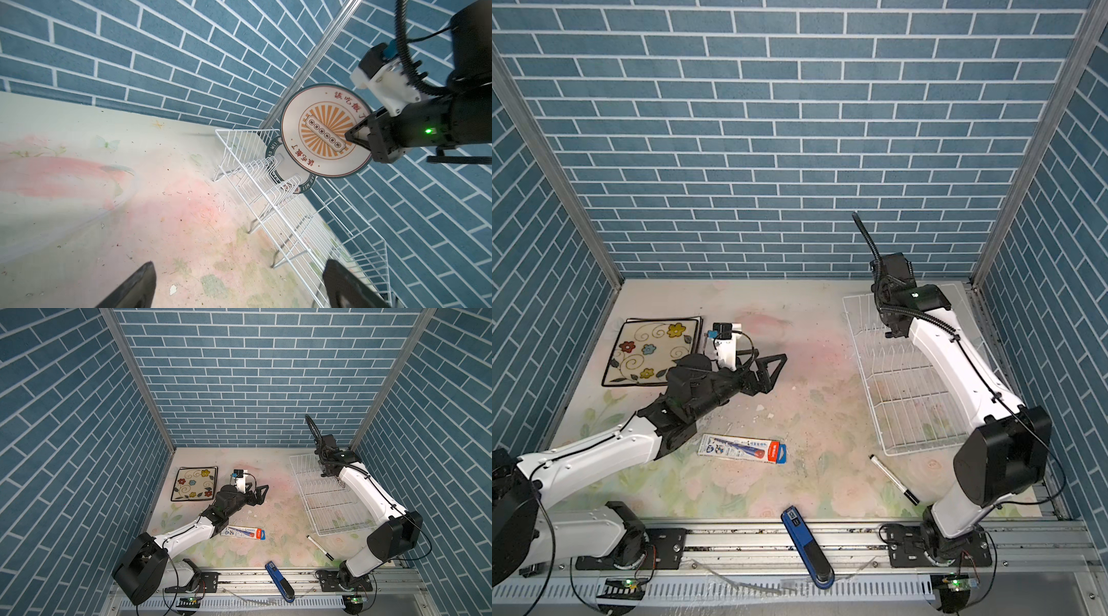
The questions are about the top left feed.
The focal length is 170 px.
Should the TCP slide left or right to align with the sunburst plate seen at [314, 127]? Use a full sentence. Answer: Aligning the TCP with the sunburst plate seen at [314, 127] requires a shift to the right.
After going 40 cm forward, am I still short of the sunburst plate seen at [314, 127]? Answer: No
